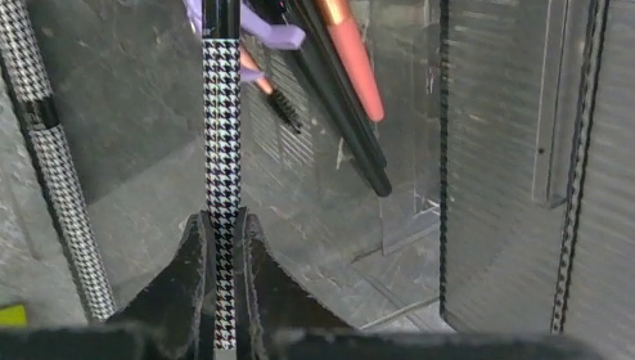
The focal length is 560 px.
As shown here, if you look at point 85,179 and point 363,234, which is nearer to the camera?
point 85,179

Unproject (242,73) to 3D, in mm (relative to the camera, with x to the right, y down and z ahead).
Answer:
(-28, -39, 203)

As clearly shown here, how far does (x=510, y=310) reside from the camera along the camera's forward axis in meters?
0.201

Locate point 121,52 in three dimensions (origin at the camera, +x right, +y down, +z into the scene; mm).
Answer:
(-69, -45, 185)

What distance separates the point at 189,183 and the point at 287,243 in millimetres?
62

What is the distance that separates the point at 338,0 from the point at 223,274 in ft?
0.455

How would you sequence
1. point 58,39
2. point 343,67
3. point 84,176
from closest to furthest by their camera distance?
point 58,39, point 84,176, point 343,67

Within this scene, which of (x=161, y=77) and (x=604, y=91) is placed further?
(x=161, y=77)

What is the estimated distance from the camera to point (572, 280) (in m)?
0.172

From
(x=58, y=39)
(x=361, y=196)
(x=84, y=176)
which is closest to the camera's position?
(x=58, y=39)

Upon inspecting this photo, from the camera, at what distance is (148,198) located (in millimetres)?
213

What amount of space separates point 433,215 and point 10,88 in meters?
0.215

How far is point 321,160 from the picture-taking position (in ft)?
0.827

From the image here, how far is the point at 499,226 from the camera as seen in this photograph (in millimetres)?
189

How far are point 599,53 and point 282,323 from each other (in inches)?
4.12

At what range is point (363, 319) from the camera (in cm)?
31.3

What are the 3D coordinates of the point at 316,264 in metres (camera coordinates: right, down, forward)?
(-0.001, 0.041, 0.277)

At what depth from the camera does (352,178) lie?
266mm

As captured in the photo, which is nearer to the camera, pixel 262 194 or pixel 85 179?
pixel 85 179

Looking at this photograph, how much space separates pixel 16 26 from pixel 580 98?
16.2 centimetres

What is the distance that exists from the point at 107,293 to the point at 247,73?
10.6cm

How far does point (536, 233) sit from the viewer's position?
0.176 meters

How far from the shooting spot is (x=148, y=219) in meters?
0.216
